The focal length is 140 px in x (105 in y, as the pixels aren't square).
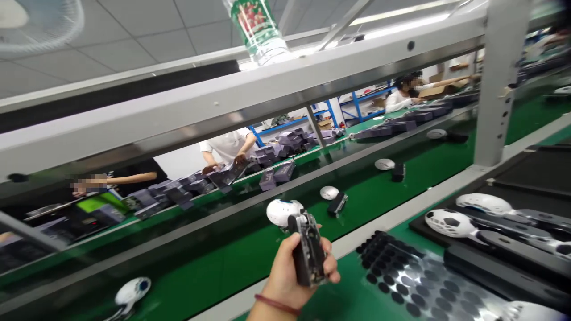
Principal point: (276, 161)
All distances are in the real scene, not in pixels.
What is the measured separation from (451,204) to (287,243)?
0.417 meters

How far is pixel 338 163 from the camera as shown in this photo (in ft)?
2.759

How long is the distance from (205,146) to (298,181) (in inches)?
35.27

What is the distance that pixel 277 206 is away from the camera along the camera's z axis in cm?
26.2

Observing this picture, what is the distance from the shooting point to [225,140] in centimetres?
120.4

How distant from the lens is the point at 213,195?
1006 mm

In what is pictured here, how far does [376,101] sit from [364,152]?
441.3 cm

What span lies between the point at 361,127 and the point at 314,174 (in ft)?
3.675

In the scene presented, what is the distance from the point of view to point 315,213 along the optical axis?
1.518 feet

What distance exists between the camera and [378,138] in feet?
3.559

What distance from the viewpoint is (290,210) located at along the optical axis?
256 mm

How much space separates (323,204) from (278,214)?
288 millimetres

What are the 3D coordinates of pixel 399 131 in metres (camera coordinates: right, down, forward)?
(0.866, -0.283, 0.988)

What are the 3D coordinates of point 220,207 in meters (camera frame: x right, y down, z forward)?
(-0.429, 0.470, 1.085)

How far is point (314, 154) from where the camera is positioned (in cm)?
128.8

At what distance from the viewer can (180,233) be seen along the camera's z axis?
0.619 meters

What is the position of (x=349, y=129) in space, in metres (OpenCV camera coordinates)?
(0.776, -0.441, 1.482)

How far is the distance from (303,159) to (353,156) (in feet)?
1.284
